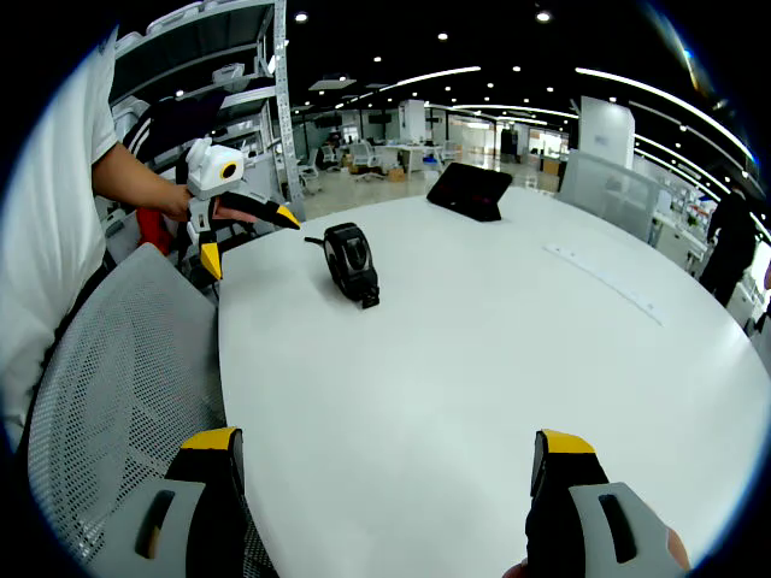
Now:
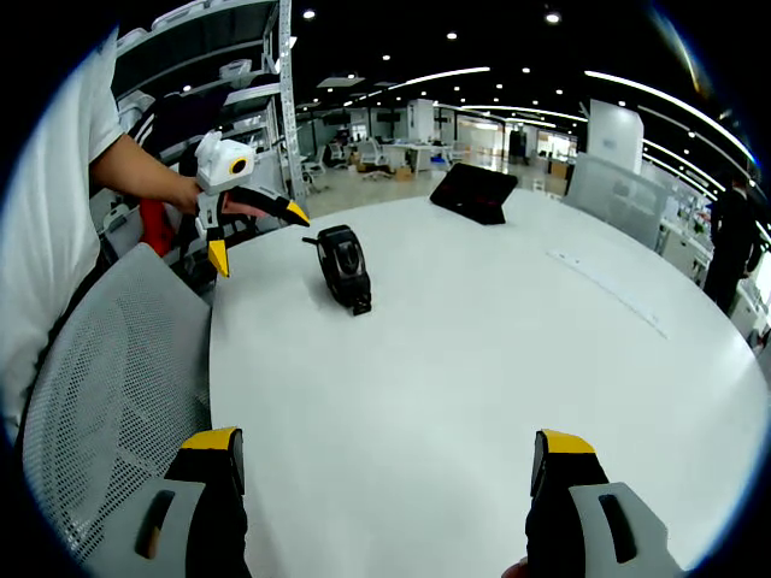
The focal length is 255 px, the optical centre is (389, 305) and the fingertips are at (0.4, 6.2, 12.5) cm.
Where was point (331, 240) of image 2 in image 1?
[339, 236]
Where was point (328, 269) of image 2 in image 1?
[335, 265]
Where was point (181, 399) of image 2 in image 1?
[191, 397]
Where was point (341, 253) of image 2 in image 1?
[350, 249]
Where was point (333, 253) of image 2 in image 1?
[341, 249]
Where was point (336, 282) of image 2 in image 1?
[344, 277]
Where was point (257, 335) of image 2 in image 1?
[263, 332]
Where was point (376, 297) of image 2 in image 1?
[384, 291]
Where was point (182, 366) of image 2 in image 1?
[191, 364]
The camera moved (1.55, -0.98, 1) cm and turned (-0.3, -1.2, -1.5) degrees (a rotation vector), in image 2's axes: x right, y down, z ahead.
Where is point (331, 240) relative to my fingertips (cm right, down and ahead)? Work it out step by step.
In image 1: (339, 236)
Lens distortion: small
Corrected for the turn = (339, 236) rotated by (0.3, 1.2, 1.5) degrees = (346, 234)
Shift in x = 346 − 331 = 15 px
Pixels from centre = 346 − 389 = -43 px
Depth = (focal length × move right − pixels from centre × move ahead) / shift = (255 × 1.55 − (-43) × 1) / 15 = (395.25 − (-43)) / 15 = 438.25 / 15 = 29.2 cm
Right of the camera ≈ -6.9 cm
Down from the camera ≈ -7.9 cm
Offset = (right, down, depth) − fingertips = (-6.9, -7.9, 29.2) − (0.4, 6.2, 12.5) = (-7.3, -14.1, 16.7) cm
Between the fingers? no
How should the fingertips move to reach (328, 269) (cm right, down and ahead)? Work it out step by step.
In image 1: (335, 265)
Lens distortion: small
Corrected for the turn = (335, 265) rotated by (0.3, 1.2, 1.5) degrees = (342, 262)
Shift in x = 342 − 328 = 14 px
Pixels from centre = 342 − 389 = -47 px
Depth = (focal length × move right − pixels from centre × move ahead) / shift = (255 × 1.55 − (-47) × 1) / 14 = (395.25 − (-47)) / 14 = 442.25 / 14 = 31.6 cm
Right of the camera ≈ -7.8 cm
Down from the camera ≈ -4.7 cm
Offset = (right, down, depth) − fingertips = (-7.8, -4.7, 31.6) − (0.4, 6.2, 12.5) = (-8.2, -10.9, 19.1) cm
Between the fingers? no
